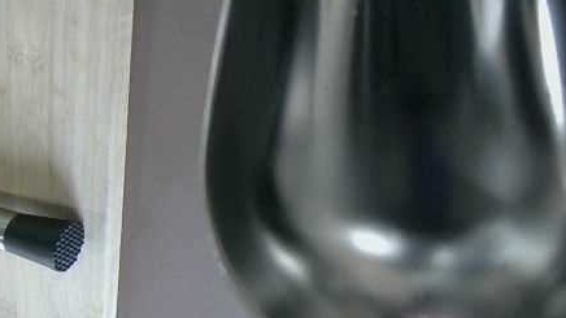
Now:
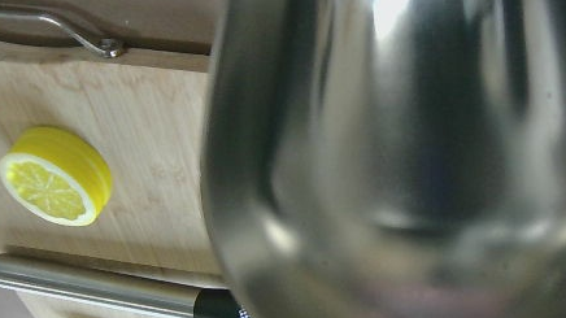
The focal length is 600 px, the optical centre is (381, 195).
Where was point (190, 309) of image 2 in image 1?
[0, 231]
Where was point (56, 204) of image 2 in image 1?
out of view
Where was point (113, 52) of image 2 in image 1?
out of view
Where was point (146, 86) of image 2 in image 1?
out of view
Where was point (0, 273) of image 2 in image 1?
out of view
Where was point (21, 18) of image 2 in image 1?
out of view
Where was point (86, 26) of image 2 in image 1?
out of view
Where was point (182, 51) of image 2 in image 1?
out of view
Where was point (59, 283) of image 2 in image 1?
out of view
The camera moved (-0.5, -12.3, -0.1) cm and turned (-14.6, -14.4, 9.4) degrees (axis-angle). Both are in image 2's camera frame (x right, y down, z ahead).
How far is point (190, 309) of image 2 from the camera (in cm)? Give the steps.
Match in image 1: (0, 231)
Lens distortion: small
With the camera's turn undone = (0, 231) rotated by (14.6, 14.4, -9.4) degrees = (182, 125)
Shift in y = 125 - 309 = -184 px
Pixels from centre = 125 - 195 = -70 px
Depth = (focal length * move down - pixels from centre * move ahead) / shift = (600 * (-12.3) - (-70) * (-0.1)) / (-184) = (-7380 - 7) / (-184) = -7387 / (-184) = 40.1 cm
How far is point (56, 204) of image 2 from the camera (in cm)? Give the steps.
Match in image 1: out of view, so can't triangulate
Depth ≈ 35.4 cm
